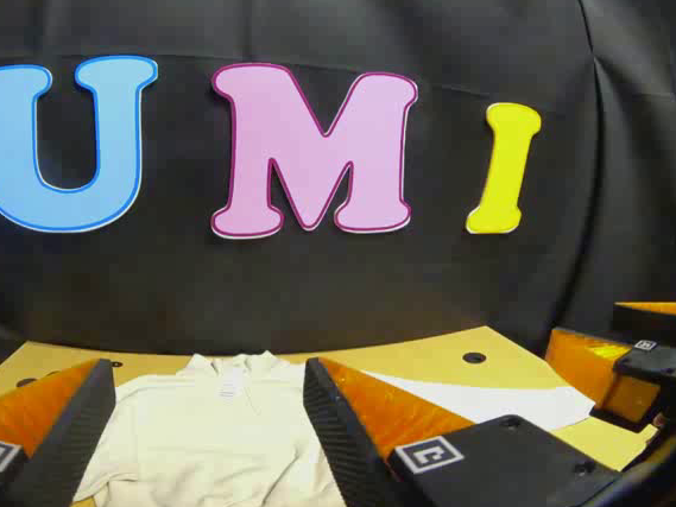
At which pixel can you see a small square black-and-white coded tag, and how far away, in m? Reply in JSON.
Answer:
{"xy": [428, 454], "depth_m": 0.083}

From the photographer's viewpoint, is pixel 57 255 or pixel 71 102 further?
pixel 57 255

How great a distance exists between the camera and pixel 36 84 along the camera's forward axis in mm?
397

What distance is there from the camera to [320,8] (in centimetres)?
50.5

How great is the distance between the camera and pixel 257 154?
56.3 centimetres

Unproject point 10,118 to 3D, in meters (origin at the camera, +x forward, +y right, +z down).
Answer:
(0.399, -0.511, -0.237)

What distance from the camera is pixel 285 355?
0.775 metres

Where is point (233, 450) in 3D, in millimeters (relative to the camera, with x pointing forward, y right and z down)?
(476, -121, 332)

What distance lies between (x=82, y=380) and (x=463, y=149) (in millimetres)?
691

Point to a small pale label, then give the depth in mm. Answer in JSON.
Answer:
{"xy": [229, 384], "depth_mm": 636}

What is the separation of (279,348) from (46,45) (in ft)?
2.551

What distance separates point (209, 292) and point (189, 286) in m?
0.039

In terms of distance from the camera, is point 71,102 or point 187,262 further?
point 187,262

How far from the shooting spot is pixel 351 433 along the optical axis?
0.106m

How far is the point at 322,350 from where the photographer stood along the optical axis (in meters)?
0.793

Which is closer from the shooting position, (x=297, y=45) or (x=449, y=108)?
(x=297, y=45)

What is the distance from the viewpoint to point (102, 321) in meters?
0.619

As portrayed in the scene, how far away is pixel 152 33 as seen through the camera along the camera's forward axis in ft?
1.438

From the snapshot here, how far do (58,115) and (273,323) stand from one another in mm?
576
